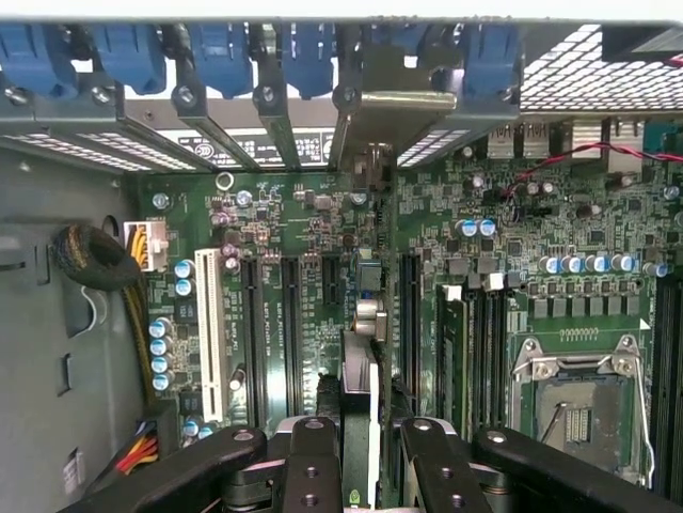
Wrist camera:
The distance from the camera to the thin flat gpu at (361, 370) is 13.7 centimeters.
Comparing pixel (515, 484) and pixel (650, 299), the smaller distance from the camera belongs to pixel (515, 484).
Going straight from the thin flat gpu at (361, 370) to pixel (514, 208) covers 13.3 centimeters.
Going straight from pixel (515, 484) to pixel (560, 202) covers 17.1 centimeters.
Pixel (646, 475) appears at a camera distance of 23.5 centimeters.
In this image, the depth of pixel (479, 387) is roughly 22.6 centimeters.
